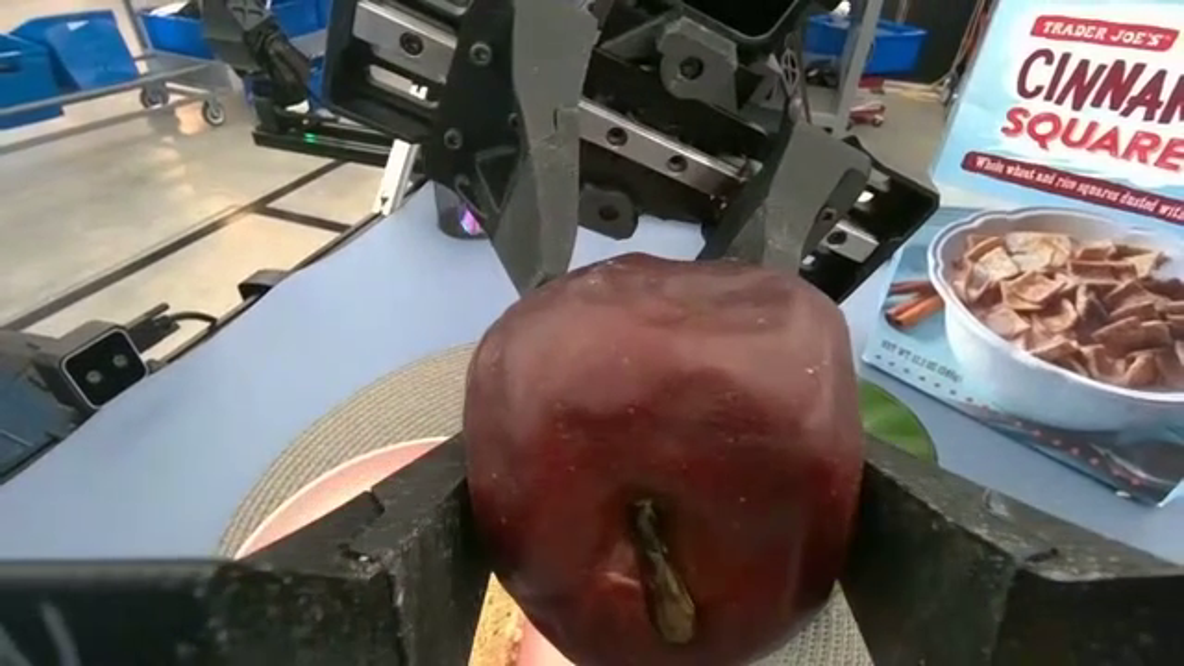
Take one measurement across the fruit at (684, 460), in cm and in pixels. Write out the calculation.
True size: about 5.0 cm
Edges: (468, 460), (861, 460)
Size in the image = 861 - 468 = 393 px
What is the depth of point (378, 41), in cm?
16.5
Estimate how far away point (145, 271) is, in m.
2.14
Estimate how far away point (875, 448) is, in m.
0.09
